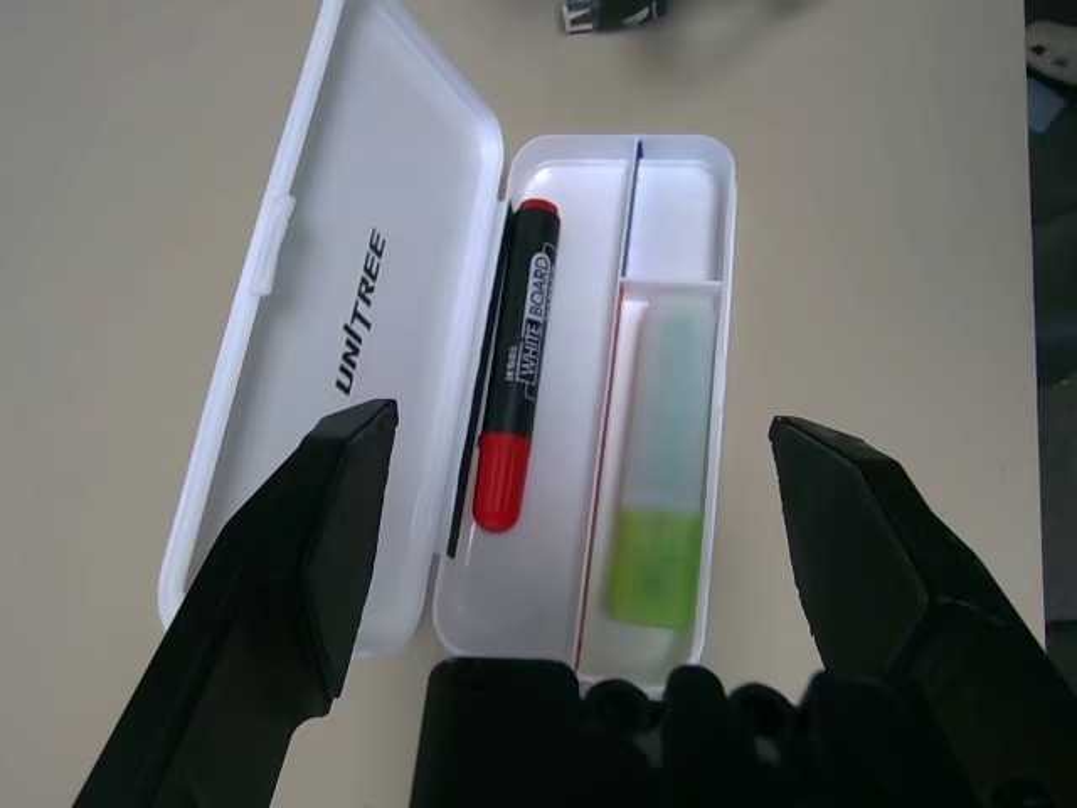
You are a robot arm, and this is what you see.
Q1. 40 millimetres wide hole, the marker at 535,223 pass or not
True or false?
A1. True

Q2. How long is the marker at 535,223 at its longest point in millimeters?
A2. 124 millimetres

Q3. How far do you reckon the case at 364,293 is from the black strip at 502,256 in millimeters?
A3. 67 millimetres

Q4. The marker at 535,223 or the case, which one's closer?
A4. The case

